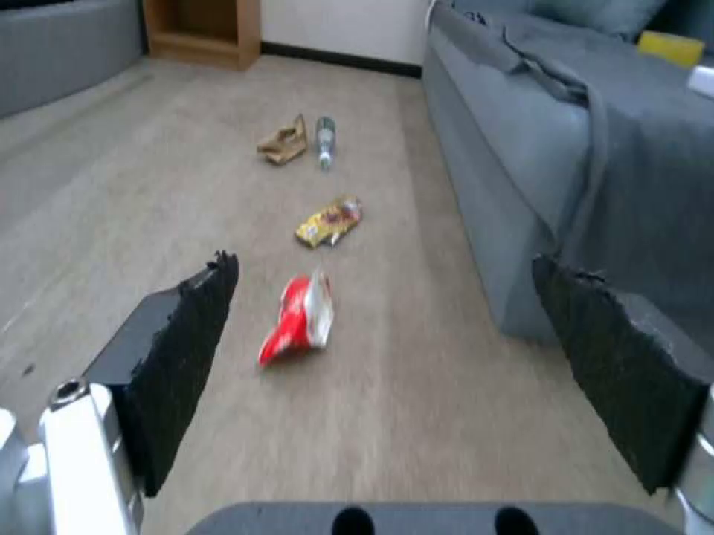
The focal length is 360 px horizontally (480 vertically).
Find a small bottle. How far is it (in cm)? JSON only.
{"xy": [326, 136], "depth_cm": 102.1}
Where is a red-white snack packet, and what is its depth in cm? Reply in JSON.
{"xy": [306, 316], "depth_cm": 51.3}
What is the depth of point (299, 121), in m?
1.023
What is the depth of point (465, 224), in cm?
83.8
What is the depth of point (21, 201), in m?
0.724
